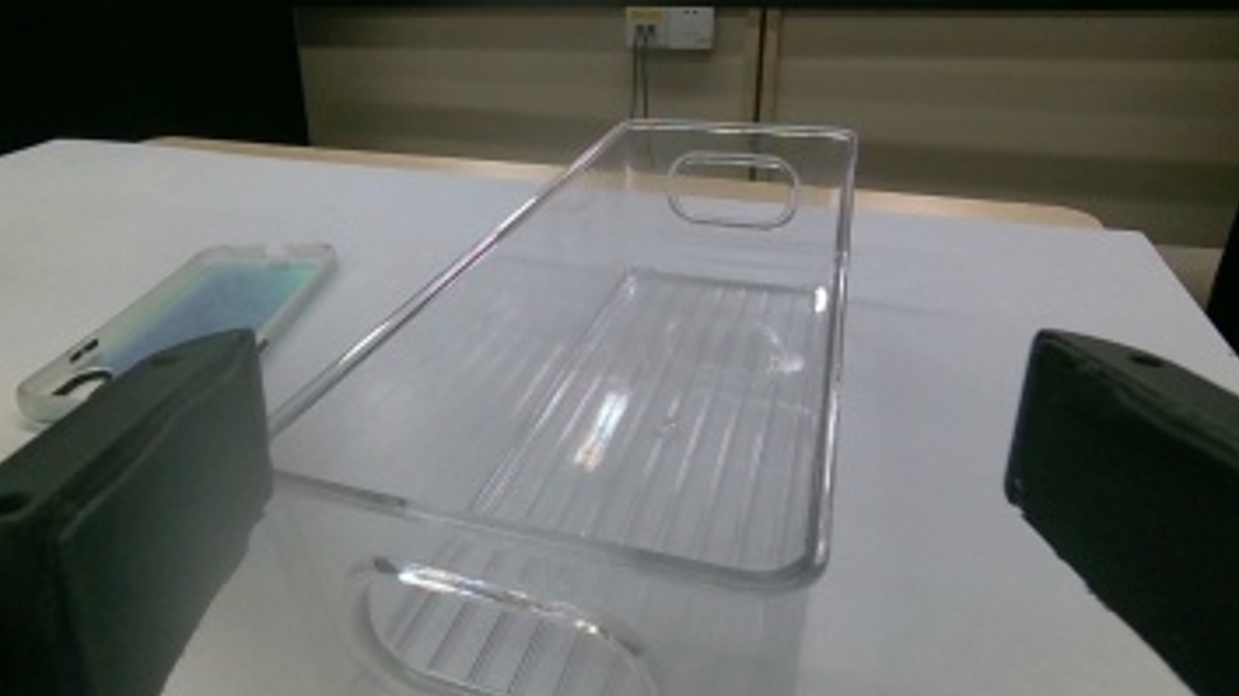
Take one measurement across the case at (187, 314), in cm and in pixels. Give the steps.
Physical size ~ 13.7 cm
Edges: (29, 374), (334, 260)
Size in pixels = sqrt((334 - 29)**2 + (374 - 260)**2) = 326 px
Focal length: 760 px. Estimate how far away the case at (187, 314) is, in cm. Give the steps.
Depth = focal length * physical size / size in pixels = 760 * 13.7 / 326 = 31.9 cm
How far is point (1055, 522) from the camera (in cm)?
7.9
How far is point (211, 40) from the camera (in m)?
1.370
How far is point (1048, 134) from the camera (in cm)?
137.5
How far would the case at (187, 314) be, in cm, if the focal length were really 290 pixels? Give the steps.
Depth = focal length * physical size / size in pixels = 290 * 13.7 / 326 = 12.2 cm
